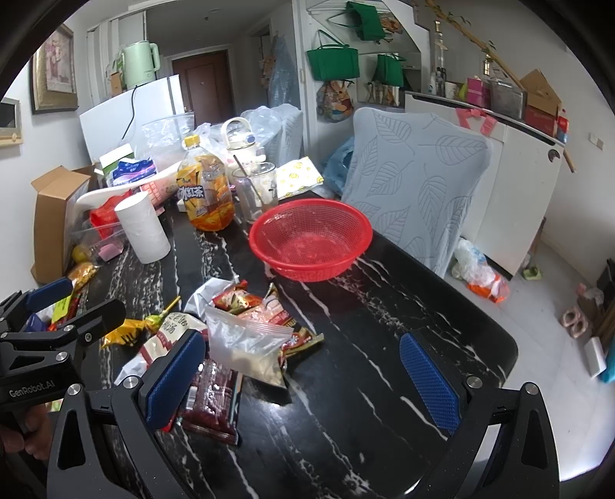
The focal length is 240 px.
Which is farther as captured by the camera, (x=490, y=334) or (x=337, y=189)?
(x=337, y=189)

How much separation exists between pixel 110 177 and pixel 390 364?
81.8cm

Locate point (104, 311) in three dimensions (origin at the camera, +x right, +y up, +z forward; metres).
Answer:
(-0.119, -0.030, 0.103)

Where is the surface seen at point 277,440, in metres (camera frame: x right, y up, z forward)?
(-0.024, -0.173, 0.182)

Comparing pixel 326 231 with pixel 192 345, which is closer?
pixel 192 345

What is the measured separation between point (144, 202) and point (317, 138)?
194.5 centimetres

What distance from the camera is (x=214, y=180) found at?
399mm

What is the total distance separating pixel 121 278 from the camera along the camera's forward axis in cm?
37.7

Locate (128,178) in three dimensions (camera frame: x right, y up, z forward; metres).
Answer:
(-0.499, 0.241, 0.511)

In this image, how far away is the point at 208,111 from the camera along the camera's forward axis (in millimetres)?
3029

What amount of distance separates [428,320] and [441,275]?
0.35 meters

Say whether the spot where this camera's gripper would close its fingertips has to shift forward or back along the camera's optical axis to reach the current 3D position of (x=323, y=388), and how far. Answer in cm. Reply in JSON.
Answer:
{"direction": "forward", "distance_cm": 9.4}

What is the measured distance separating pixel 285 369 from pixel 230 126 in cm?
58.8

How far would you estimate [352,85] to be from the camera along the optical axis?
1745 mm

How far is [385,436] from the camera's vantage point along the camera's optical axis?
0.17 m

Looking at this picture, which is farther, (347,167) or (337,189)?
(337,189)

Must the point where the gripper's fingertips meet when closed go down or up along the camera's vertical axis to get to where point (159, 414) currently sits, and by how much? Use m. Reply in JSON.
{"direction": "down", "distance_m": 0.018}

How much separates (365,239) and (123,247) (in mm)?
545

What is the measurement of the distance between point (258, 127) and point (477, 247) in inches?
61.60

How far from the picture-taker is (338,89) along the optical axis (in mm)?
1653

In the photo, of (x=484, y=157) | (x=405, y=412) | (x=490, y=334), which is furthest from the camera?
(x=484, y=157)

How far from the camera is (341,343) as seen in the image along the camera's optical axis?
263mm

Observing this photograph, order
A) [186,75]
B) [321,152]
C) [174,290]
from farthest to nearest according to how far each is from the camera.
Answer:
[186,75]
[321,152]
[174,290]

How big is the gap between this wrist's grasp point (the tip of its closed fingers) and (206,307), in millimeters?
128

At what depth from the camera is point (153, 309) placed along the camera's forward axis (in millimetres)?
316

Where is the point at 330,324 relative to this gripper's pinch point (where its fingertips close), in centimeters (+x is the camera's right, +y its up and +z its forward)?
(3.3, -4.0, 15.5)

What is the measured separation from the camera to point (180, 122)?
0.58 meters
